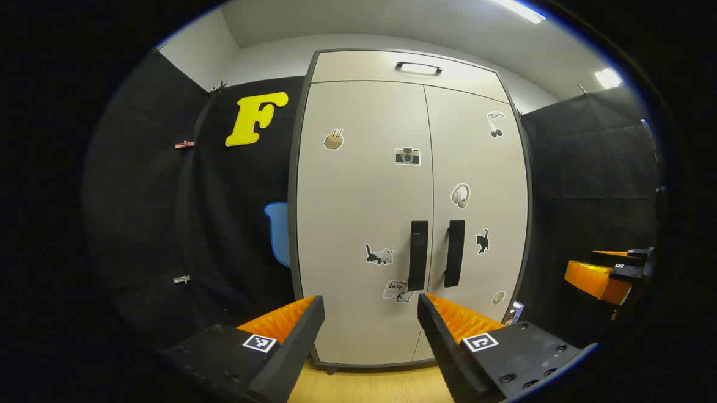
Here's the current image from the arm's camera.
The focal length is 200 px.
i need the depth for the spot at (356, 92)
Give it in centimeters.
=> 36 cm
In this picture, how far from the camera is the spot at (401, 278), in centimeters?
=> 34 cm
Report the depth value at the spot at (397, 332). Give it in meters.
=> 0.35 m
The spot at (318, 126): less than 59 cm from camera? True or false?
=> true
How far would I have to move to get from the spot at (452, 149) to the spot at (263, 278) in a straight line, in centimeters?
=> 89 cm
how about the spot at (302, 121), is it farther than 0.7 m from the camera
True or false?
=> false
